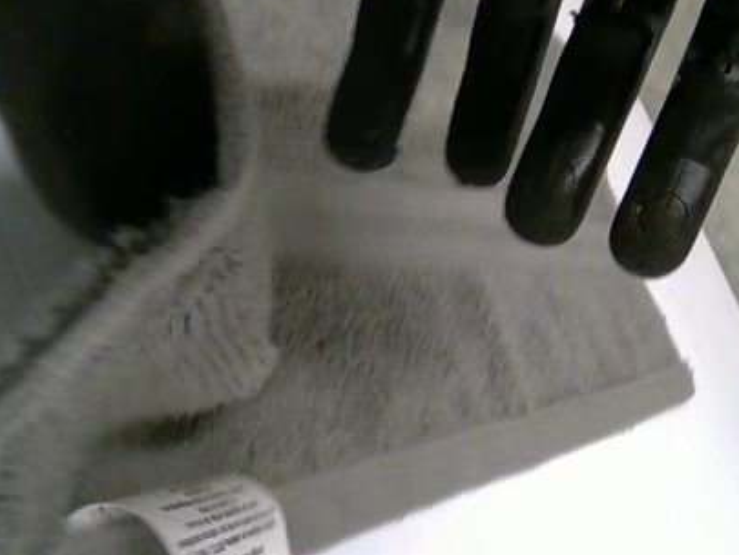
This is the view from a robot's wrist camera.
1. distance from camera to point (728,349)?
520 millimeters
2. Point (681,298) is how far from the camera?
497 millimeters
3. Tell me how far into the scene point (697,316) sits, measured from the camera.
506 millimeters
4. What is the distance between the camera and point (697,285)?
526 millimeters
